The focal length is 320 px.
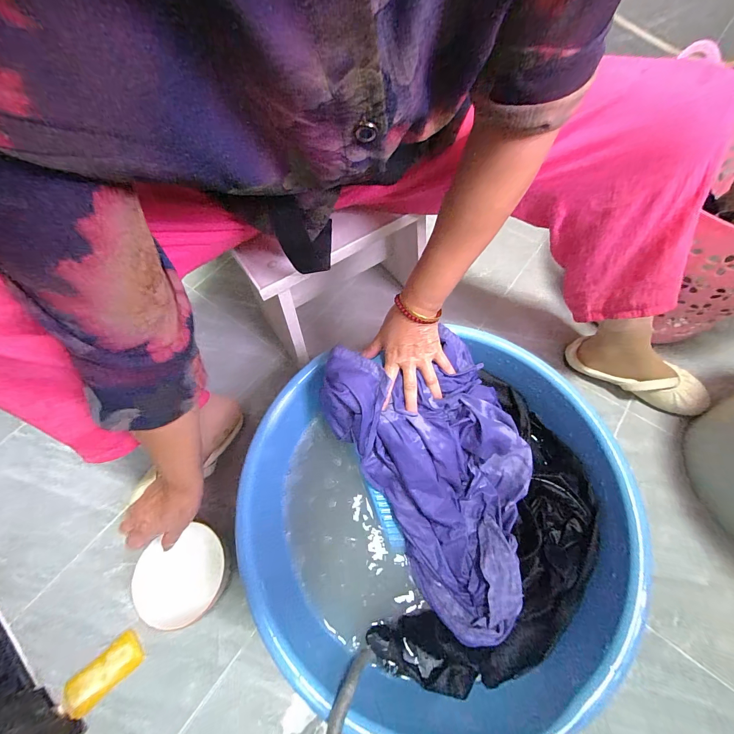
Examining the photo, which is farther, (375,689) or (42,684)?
(42,684)

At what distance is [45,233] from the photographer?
16.7 centimetres

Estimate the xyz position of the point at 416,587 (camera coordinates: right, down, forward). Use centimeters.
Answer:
(6.7, 29.7, 43.4)

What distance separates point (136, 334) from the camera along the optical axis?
0.241 metres

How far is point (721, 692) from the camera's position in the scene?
1.424ft

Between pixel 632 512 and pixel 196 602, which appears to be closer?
pixel 632 512

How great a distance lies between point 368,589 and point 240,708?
0.829ft

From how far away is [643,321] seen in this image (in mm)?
546

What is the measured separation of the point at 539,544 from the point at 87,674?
2.153ft

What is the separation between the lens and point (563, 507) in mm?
433

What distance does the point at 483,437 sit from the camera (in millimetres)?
414

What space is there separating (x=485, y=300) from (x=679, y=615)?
615 mm

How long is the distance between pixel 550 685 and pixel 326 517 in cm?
31.2

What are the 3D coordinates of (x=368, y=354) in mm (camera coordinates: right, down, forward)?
(3, -19, 467)

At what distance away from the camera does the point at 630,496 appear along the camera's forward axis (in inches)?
15.15

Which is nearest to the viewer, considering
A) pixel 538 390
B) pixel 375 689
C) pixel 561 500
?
pixel 375 689

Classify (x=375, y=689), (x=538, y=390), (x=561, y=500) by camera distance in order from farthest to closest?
(x=538, y=390), (x=561, y=500), (x=375, y=689)

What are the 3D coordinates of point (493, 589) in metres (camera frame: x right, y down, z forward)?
(0.153, 0.269, 0.390)

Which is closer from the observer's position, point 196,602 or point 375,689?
point 375,689

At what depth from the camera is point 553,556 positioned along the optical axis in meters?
0.417

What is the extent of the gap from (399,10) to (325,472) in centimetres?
49.4

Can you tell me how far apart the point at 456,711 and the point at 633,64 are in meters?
0.688

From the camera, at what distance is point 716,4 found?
1.032 meters
